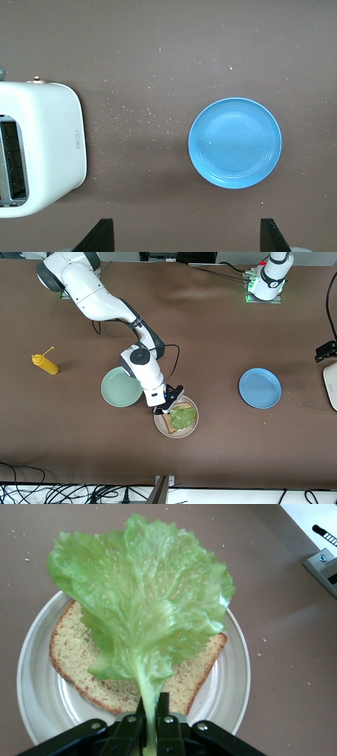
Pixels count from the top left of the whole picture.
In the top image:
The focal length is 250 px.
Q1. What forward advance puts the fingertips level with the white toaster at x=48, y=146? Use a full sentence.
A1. The axial distance from the jaws to the white toaster at x=48, y=146 is 25 centimeters.

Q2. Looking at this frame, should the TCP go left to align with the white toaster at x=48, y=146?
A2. yes

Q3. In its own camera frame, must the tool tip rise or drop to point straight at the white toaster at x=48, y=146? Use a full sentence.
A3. In the wrist camera image, pointing straight at the white toaster at x=48, y=146 requires the gripper to move up.

